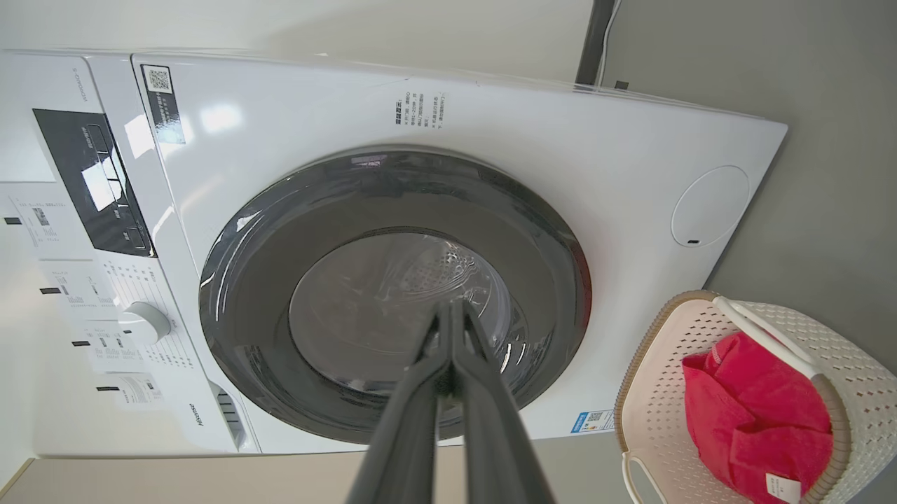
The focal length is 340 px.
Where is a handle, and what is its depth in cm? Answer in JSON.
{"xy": [748, 320], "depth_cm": 31.6}
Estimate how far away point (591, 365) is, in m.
0.588
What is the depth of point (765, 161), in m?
0.434
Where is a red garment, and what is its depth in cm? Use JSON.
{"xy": [755, 407], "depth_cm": 39.5}
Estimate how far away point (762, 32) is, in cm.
45.0
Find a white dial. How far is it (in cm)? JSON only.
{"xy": [144, 323], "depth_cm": 44.0}
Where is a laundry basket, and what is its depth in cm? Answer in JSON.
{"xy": [702, 317], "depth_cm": 44.3}
